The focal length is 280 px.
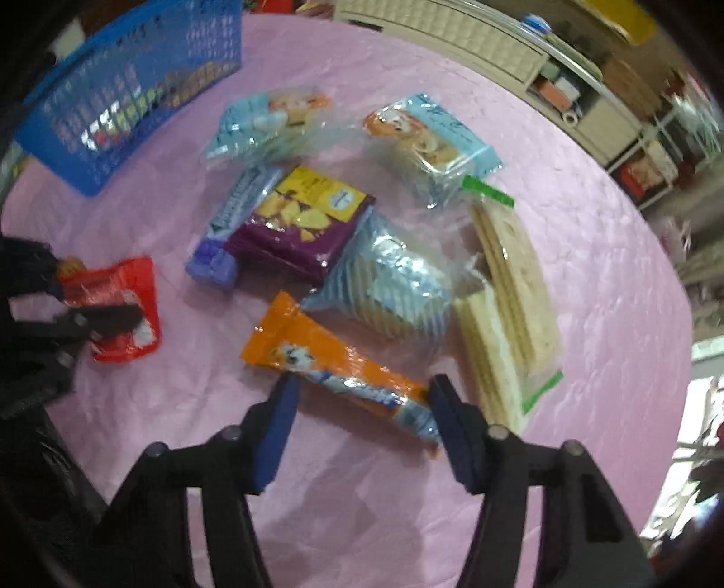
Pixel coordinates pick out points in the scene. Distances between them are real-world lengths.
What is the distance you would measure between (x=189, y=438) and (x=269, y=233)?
0.351 ft

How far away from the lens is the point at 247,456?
67mm

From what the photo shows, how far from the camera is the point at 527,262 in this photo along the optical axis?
0.13 meters

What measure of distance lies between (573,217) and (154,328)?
30.7cm

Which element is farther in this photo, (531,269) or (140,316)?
(531,269)

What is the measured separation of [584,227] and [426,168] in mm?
165

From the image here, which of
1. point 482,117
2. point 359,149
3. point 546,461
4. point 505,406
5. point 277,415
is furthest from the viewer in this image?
point 482,117

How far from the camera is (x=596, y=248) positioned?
176 millimetres

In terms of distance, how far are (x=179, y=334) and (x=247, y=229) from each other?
2.51 inches

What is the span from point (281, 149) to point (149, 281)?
100 mm

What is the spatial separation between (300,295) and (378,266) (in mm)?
40

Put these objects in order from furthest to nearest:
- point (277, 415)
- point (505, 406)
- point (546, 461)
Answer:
point (505, 406) → point (277, 415) → point (546, 461)

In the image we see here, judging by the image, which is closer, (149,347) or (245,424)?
(245,424)

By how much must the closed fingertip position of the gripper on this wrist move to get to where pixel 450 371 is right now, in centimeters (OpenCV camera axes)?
(4.1, -0.5, 0.0)

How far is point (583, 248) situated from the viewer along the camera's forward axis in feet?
0.56

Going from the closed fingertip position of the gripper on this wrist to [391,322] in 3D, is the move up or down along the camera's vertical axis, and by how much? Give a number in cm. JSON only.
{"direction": "up", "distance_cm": 3.0}

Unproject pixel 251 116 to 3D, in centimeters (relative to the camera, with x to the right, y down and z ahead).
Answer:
(-6.3, -10.7, 11.9)

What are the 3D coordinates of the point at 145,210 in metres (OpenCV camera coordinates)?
(-0.142, -0.063, 0.131)

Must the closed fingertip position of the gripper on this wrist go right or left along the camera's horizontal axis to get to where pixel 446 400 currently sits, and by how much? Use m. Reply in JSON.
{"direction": "right", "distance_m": 0.028}

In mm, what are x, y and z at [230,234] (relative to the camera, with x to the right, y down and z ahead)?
(-62, -33, 115)

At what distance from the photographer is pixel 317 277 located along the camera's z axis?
0.12 m

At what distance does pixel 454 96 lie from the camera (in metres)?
0.20

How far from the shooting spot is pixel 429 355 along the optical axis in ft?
0.42

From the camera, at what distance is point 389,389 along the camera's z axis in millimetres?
107

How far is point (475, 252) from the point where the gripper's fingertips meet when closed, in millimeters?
97

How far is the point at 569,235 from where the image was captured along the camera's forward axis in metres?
0.17

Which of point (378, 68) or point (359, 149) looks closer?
point (359, 149)
